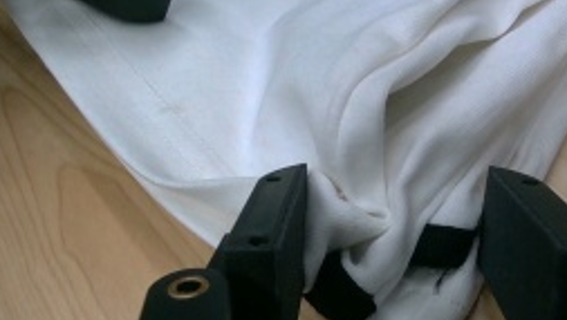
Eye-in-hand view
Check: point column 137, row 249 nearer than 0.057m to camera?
no

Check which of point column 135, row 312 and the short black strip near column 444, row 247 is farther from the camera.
point column 135, row 312

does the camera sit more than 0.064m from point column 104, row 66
yes

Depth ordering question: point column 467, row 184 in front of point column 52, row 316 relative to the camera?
yes

